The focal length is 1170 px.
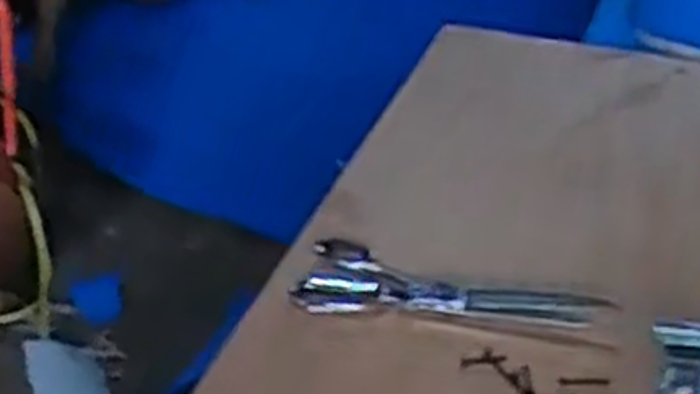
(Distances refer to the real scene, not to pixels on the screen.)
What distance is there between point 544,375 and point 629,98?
526 millimetres

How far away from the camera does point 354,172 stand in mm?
989

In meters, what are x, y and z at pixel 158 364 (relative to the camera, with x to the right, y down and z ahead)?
(-0.327, 0.285, 1.982)

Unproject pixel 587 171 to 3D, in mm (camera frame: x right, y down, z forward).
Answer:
(194, -21, 977)

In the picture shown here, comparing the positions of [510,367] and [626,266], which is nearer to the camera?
[510,367]

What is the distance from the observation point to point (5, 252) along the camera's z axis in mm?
1857

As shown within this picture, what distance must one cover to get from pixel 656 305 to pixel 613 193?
0.556 ft

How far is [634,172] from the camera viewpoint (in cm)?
98.8

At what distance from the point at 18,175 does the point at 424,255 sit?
3.263ft

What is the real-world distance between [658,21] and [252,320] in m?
1.14

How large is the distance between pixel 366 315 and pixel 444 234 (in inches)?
5.52

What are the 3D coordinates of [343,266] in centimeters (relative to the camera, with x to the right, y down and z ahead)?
(-0.5, 5.4, 91.3)

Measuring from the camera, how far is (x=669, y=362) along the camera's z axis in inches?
31.74

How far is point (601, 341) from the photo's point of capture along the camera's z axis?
83.0 cm

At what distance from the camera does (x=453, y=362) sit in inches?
33.12

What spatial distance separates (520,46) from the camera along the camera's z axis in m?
1.27

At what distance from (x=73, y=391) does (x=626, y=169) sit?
1.02 metres

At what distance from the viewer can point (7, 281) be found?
1882 millimetres

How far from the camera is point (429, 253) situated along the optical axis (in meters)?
0.99
